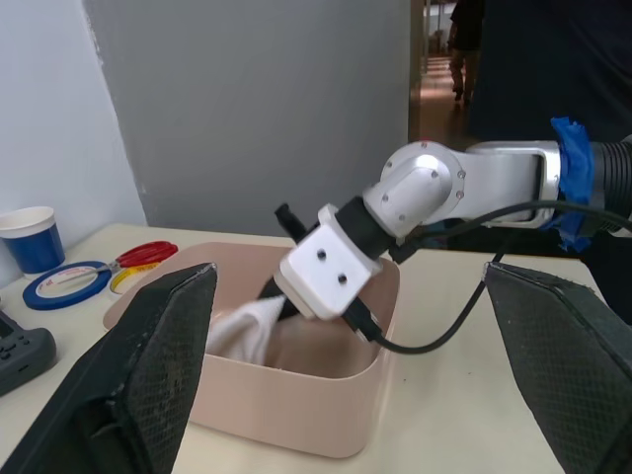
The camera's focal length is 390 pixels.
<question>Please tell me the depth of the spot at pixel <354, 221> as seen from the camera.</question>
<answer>9.9 in.</answer>
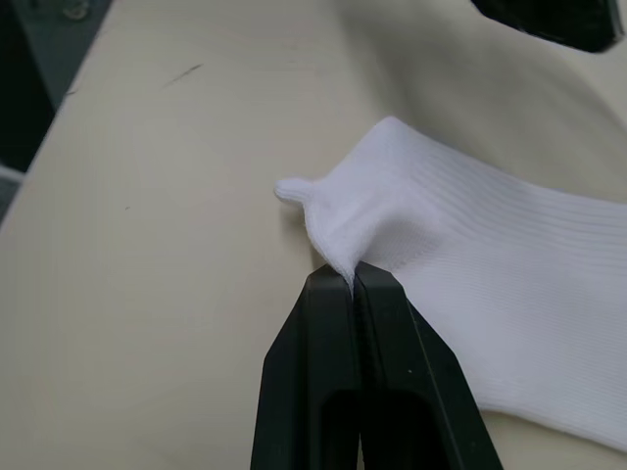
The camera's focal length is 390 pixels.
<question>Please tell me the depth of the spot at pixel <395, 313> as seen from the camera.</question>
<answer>2.7 in.</answer>
